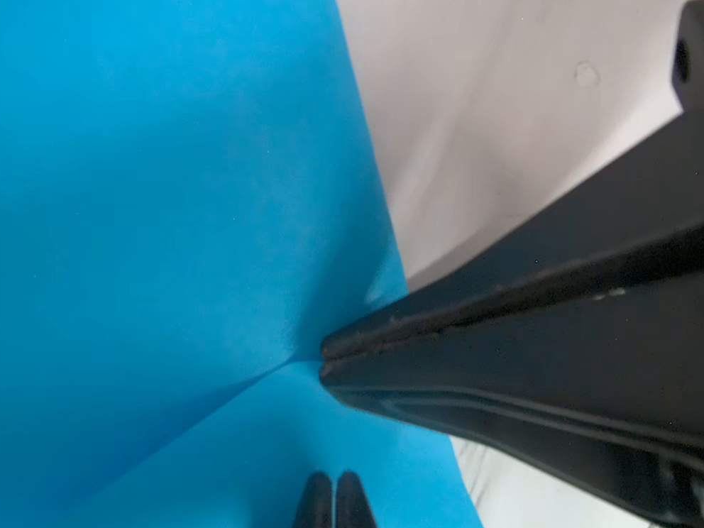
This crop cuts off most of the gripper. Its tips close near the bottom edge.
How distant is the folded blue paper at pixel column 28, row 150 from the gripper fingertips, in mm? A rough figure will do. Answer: 81
